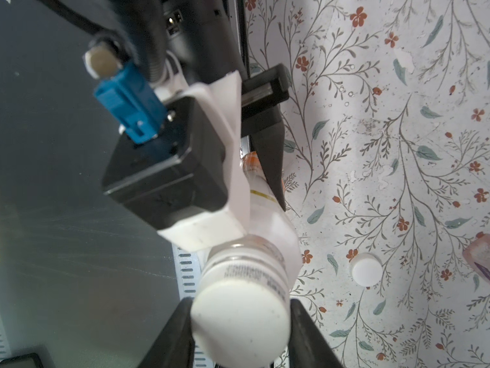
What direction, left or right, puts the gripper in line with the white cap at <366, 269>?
Right
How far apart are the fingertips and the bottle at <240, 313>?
~0.9 in
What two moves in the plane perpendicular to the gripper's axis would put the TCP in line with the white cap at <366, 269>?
Right by 6.5 in and down by 5.1 in
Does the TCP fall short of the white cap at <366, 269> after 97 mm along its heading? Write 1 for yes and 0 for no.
1
